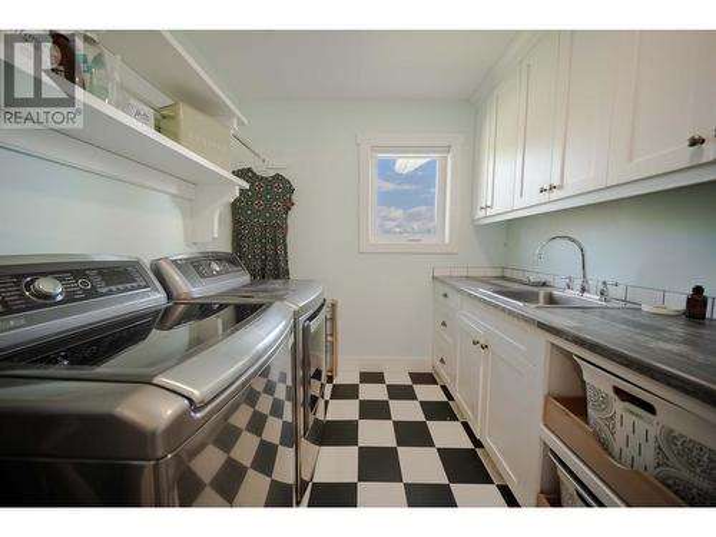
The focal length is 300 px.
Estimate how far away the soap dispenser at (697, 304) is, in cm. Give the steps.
Edge pixels: (698, 284), (694, 319)
Real size ≈ 12.5 cm
Size in the image = sqrt((698 - 694)^2 + (319 - 284)^2) = 35 px
Depth = focal length * real size / size in the image = 300 * 12.5 / 35 = 107.1 cm
